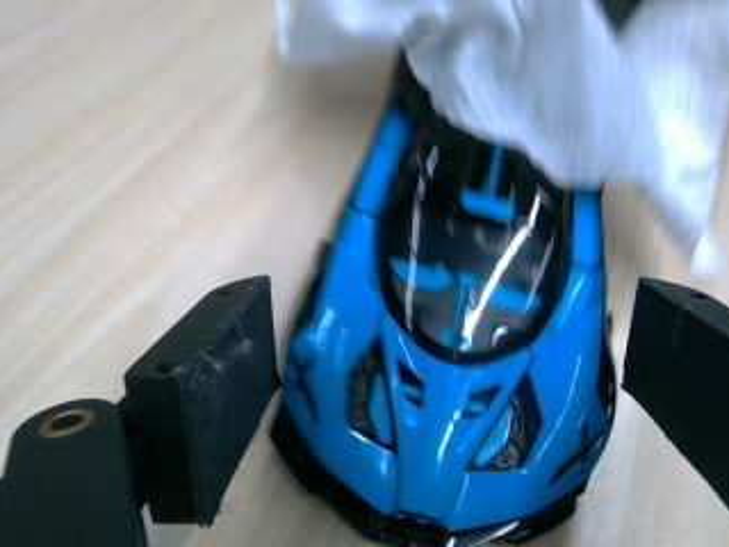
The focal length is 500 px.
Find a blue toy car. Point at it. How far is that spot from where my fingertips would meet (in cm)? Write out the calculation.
Where the fingertips would meet: pixel (449, 306), depth ≈ 11.4 cm
Blue toy car: pixel (443, 425), depth ≈ 8.2 cm
Ahead = object depth - fingertip depth = 8.2 - 11.4 = -3.2 cm
Right of the fingertips ≈ -0.4 cm
Down from the fingertips ≈ 1.8 cm
Distance = √(ahead² + right² + down²) = √((-3.2)² + (-0.4)² + 1.8²) = 3.7 cm
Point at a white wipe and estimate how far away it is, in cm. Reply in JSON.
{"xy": [607, 99], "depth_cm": 10.5}
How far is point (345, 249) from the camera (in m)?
0.10
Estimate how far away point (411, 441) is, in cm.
8.2
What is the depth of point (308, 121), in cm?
16.4
